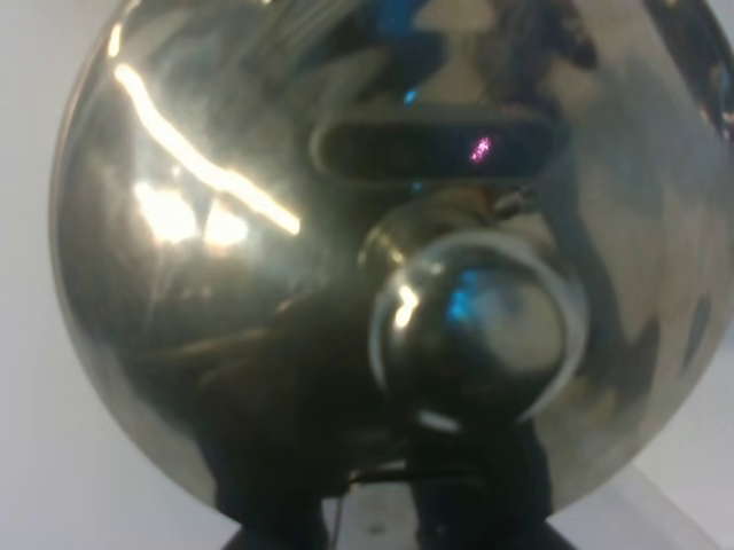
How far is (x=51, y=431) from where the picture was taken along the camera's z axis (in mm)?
277

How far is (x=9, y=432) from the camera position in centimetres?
27.6

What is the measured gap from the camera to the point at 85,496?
0.274m

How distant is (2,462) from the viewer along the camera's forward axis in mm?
274
